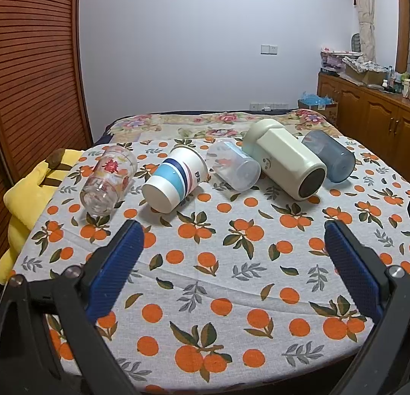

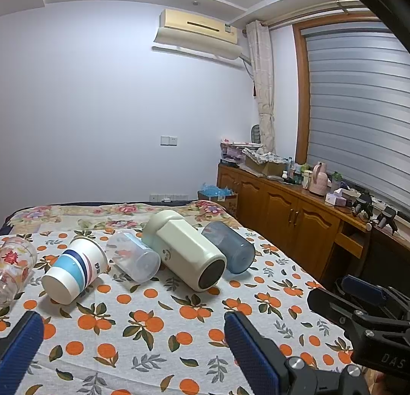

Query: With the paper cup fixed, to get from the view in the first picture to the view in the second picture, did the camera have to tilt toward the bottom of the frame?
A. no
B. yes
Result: A
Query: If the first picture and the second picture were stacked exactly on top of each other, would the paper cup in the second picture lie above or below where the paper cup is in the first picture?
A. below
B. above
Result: A
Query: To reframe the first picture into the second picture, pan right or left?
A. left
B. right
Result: B
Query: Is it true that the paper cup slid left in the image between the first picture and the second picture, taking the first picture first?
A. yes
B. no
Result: A
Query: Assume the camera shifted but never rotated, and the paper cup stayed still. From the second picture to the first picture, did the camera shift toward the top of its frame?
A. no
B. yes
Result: A
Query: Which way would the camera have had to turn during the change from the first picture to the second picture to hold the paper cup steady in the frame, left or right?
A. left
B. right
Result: A
